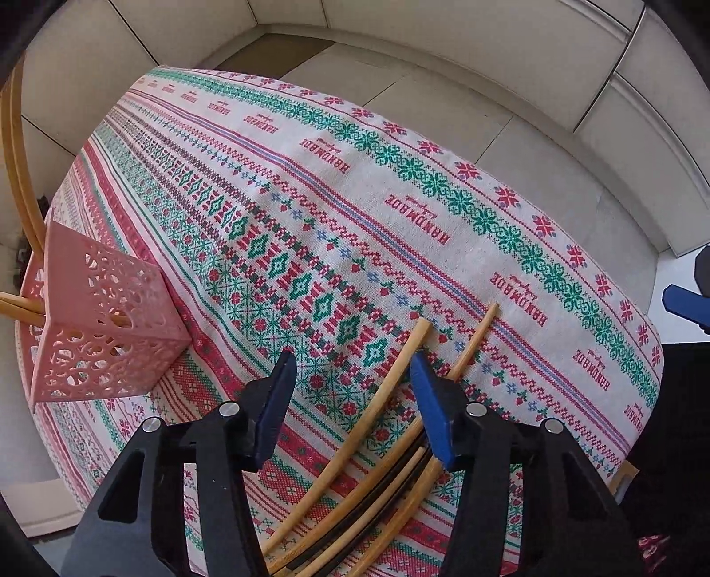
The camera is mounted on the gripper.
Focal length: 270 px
is the woven cream tablecloth near (400, 186) closer than 28 cm to the camera
Answer in JSON.
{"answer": true}
Work out how far the chopsticks near (364, 424) is from the camera's viewpoint. [cm] Answer in JSON.
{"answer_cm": 12.2}
Quick one: the spot at (234, 86) nearer the lens than the spot at (526, 175)? Answer in JSON.
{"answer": true}
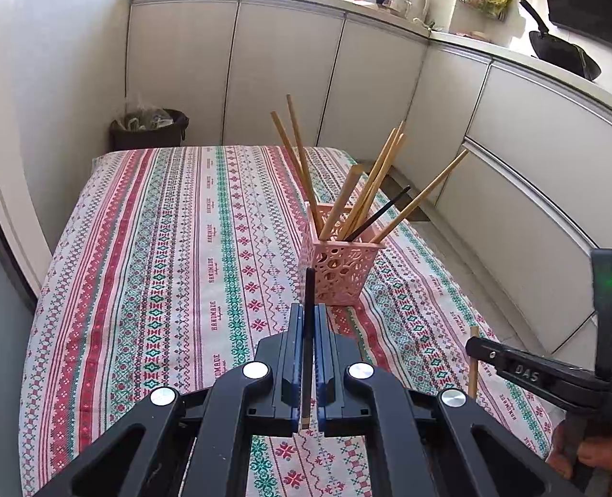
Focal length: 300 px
is the spot at (470, 195) closer than 60 cm to the camera
Answer in JSON.
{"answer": false}
Work out how far the spot at (333, 297) is from the camera's viewpoint. [cm] Answer in JSON.
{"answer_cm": 34.4}
Quick one: the spot at (553, 141) nearer the lens than the patterned tablecloth near (157, 263)? Answer in JSON.
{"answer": false}
